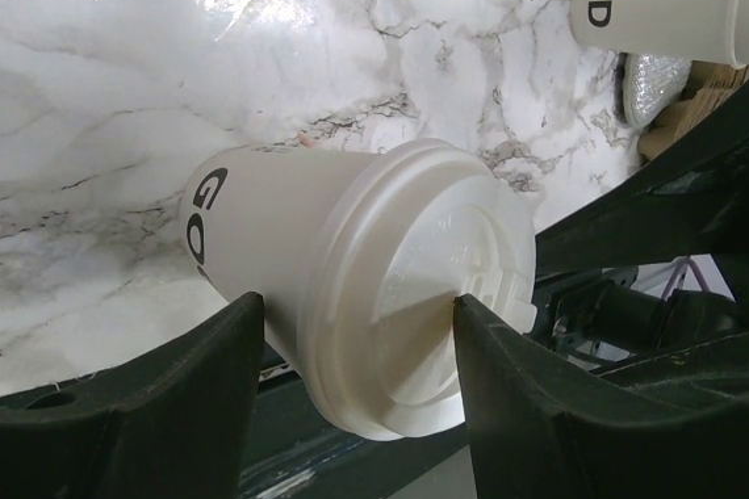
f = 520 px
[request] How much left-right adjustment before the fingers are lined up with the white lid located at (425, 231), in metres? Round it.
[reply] Right 0.02 metres
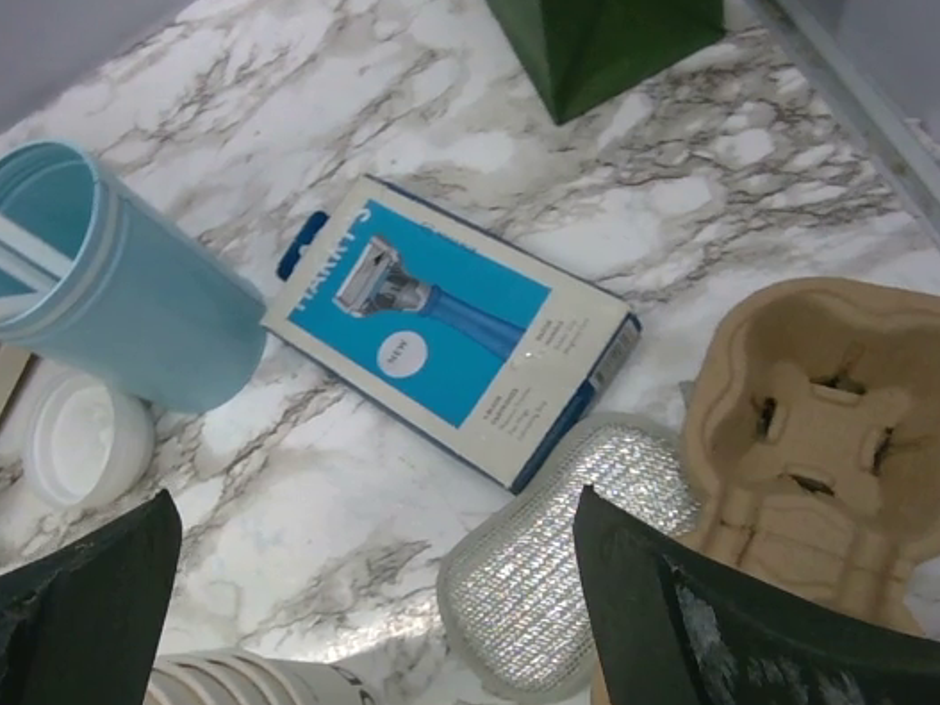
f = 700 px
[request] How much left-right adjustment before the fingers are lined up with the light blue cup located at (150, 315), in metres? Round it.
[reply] Left 0.13 metres
